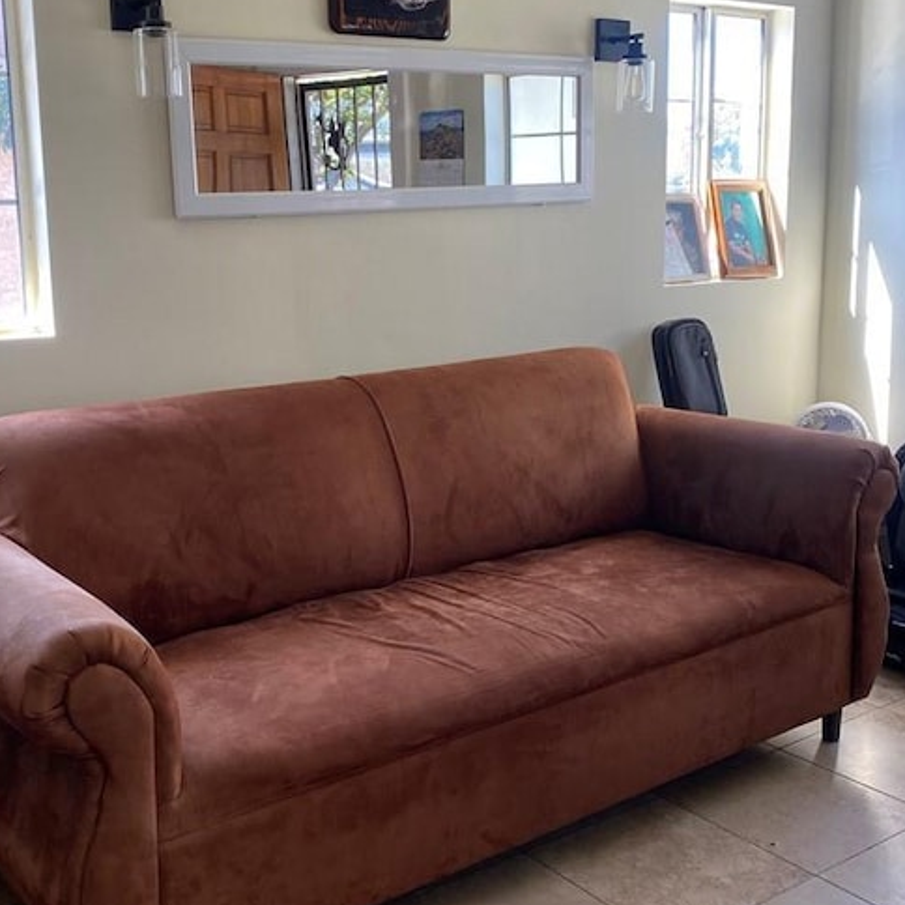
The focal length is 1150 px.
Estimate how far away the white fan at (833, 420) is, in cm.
377.3
